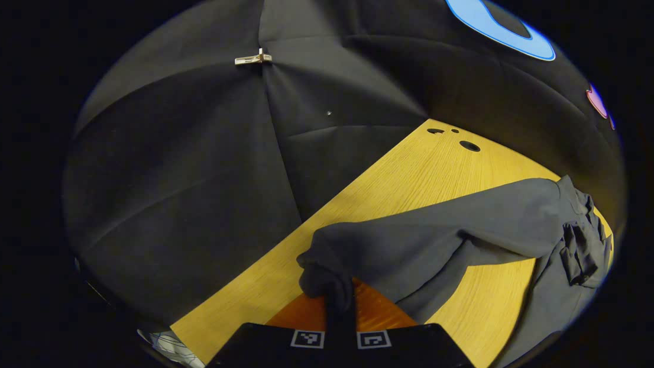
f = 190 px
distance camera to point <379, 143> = 542 mm.
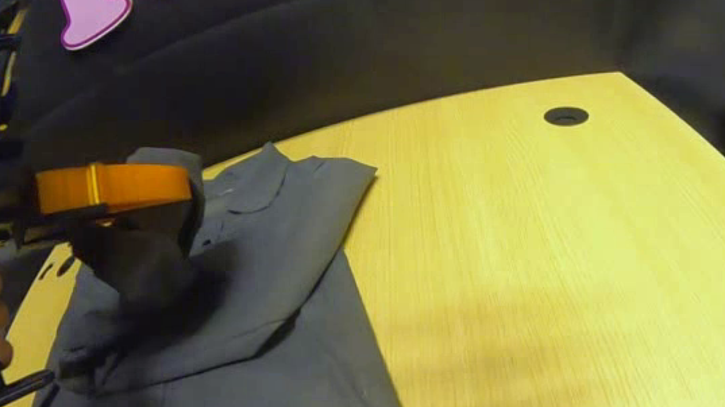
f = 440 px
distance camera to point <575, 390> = 209 mm.
